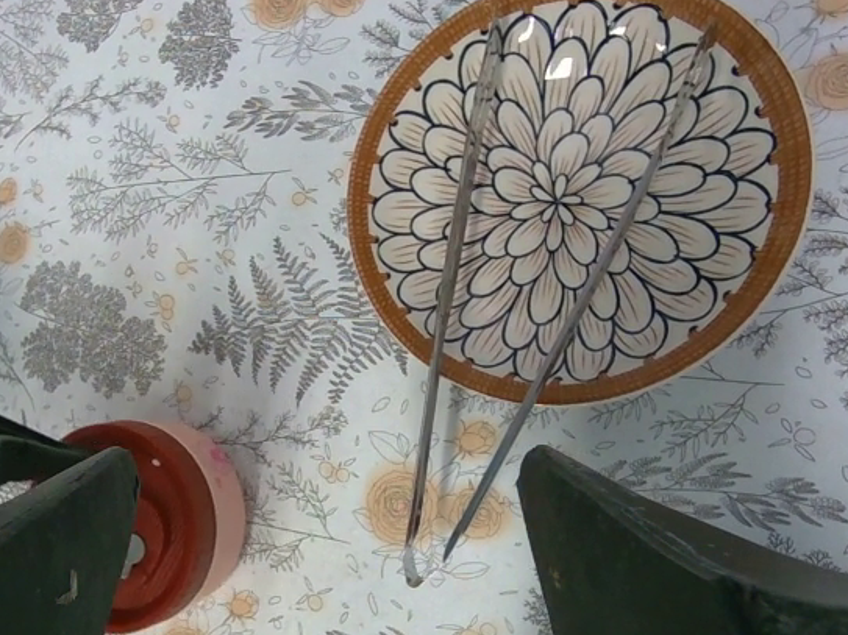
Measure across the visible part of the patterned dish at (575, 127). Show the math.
Actual size ≈ 20.3 cm
Edge pixels: (349, 199), (808, 199)
Size in the image = 808 − 349 = 459 px
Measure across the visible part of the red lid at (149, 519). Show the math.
Actual size ≈ 10.6 cm
Edge pixels: (128, 422), (171, 617)
Size in the image = √((171 − 128)² + (617 − 422)²) = 200 px
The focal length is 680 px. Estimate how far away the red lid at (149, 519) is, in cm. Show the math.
Distance from the camera = focal length × actual size / size in the image = 680 × 10.6 / 200 = 36.0 cm
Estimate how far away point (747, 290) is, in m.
0.287
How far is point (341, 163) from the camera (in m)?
0.392
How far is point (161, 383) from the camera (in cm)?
43.1
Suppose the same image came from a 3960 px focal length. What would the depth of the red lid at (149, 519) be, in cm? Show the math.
Distance from the camera = focal length × actual size / size in the image = 3960 × 10.6 / 200 = 209.9 cm
